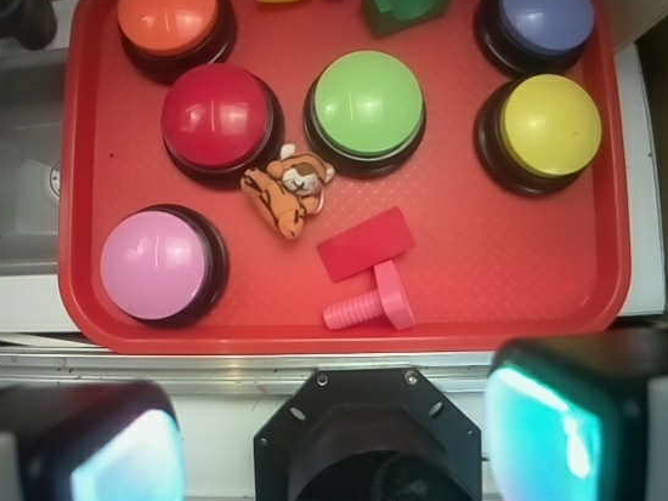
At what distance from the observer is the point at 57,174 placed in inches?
11.27

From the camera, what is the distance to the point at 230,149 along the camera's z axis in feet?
0.843

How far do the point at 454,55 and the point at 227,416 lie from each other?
1.038 feet

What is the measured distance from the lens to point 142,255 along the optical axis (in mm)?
250

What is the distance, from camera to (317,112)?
0.262 metres

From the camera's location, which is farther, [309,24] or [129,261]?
[309,24]

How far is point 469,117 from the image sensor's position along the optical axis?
300mm

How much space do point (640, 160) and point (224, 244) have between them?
33.5 cm

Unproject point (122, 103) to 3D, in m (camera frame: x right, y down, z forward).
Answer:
(-0.157, -0.109, 0.290)

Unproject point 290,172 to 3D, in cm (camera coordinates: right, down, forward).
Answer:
(-2.8, -5.0, 25.9)

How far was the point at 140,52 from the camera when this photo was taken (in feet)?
0.900

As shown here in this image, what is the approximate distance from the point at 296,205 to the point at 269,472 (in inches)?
6.84

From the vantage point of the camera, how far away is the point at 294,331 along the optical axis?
27.7 centimetres

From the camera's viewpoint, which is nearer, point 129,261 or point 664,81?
point 129,261

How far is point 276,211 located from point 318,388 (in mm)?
120

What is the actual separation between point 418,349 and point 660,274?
213 millimetres

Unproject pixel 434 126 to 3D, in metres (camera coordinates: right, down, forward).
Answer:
(0.074, -0.092, 0.298)

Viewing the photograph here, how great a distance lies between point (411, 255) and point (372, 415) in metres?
0.114

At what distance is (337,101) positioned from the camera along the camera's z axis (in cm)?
26.1

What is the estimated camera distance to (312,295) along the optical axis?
0.285 metres
